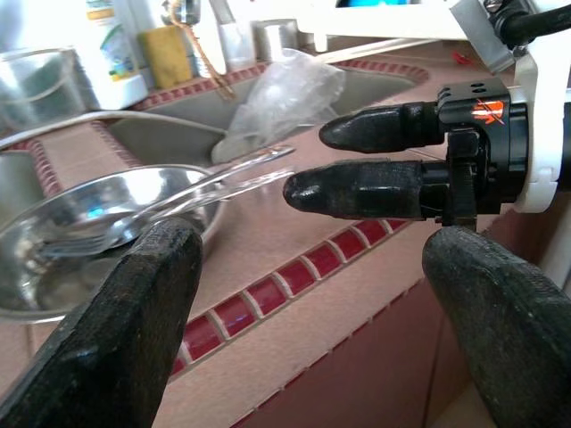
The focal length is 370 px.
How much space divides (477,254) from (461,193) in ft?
0.24

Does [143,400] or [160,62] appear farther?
[160,62]

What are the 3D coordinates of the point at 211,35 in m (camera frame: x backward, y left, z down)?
(-0.613, 0.129, -0.305)

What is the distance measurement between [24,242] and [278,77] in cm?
48.7

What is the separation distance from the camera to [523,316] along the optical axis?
0.207ft

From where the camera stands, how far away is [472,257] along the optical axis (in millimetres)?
81

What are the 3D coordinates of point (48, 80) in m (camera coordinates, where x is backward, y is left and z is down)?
(-0.467, 0.309, -0.173)

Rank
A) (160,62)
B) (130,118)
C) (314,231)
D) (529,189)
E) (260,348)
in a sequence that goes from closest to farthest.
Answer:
(529,189) → (260,348) → (314,231) → (130,118) → (160,62)

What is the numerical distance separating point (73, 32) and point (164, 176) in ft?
1.22

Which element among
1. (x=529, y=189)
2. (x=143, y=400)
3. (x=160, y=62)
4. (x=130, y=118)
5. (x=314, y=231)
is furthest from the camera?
(x=160, y=62)

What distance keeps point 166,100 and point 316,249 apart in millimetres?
483

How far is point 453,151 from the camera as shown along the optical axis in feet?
0.50

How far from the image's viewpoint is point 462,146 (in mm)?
151

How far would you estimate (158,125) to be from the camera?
58.0 centimetres

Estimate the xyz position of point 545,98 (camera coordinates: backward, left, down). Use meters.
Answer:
(-0.140, -0.102, -0.045)

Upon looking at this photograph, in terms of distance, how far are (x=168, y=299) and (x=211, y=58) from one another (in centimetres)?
63.4

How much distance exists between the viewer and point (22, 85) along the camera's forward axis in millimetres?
453

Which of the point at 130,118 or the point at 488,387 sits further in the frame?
the point at 130,118

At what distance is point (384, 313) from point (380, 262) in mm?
49

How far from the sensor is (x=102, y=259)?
0.23m

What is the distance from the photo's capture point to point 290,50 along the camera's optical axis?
60.2 centimetres

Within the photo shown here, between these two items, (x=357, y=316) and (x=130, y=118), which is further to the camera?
(x=130, y=118)

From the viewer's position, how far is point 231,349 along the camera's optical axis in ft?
0.58
